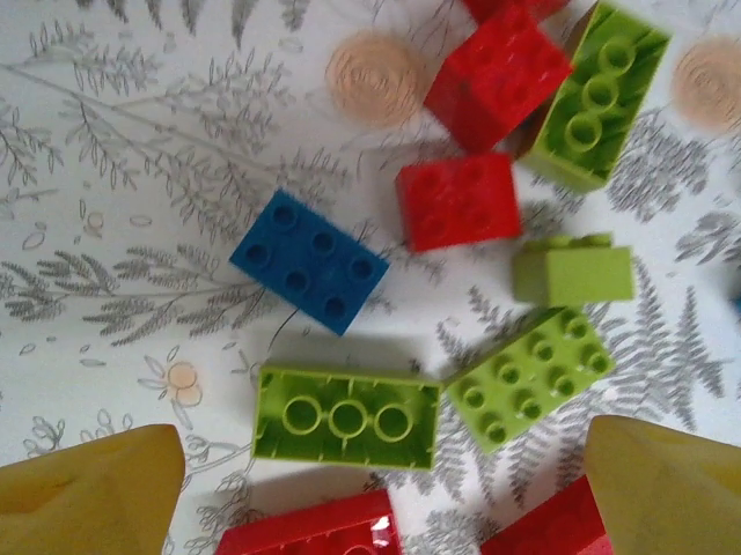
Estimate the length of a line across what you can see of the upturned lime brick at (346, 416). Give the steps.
True span ≈ 3.2 cm
Opposite edges: (343, 464), (350, 370)
Span in the image = √((350 − 343)² + (464 − 370)²) = 94 px
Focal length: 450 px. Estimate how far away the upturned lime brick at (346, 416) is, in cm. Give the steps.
Distance from the camera = focal length × true span / span in the image = 450 × 3.2 / 94 = 15.3 cm
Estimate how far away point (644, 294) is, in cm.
19.0
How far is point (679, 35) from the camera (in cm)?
19.2
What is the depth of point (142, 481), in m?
0.080
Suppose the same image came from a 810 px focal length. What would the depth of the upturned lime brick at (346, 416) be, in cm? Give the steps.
Distance from the camera = focal length × true span / span in the image = 810 × 3.2 / 94 = 27.6 cm
